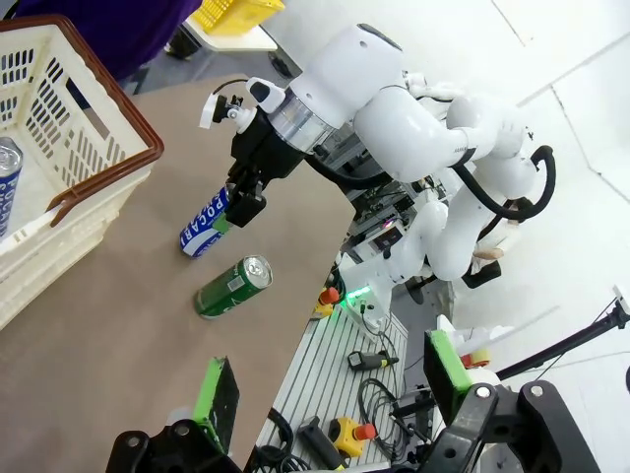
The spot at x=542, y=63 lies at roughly 107.4 inches from the camera.
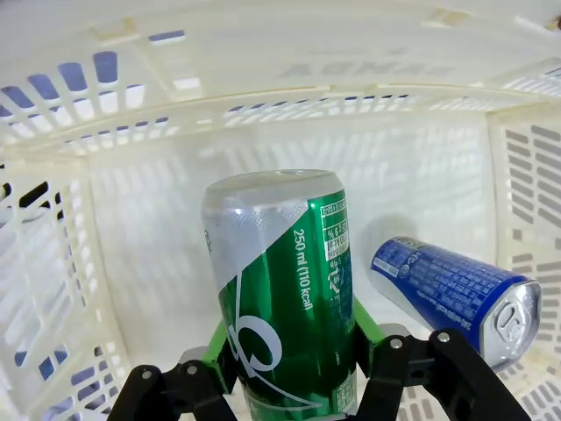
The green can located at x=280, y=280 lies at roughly 3.8 inches from the camera.
